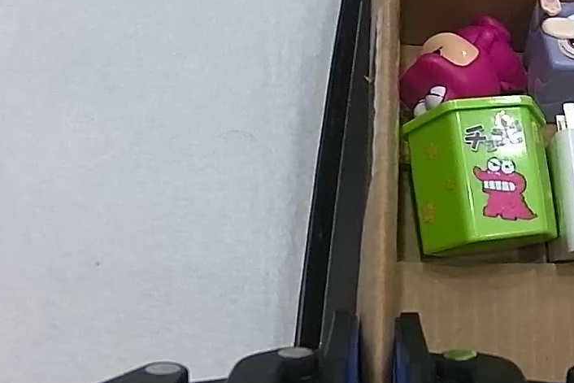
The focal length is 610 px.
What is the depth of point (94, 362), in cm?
23.6
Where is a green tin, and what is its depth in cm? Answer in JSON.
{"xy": [482, 189], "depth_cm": 20.0}
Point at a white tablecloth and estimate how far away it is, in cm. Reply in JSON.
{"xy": [58, 47], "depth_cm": 31.4}
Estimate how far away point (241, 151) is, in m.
0.278
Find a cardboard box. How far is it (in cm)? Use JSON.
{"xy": [384, 161], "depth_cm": 15.3}
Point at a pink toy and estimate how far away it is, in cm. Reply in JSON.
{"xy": [462, 67], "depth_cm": 23.5}
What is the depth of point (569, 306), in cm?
21.7
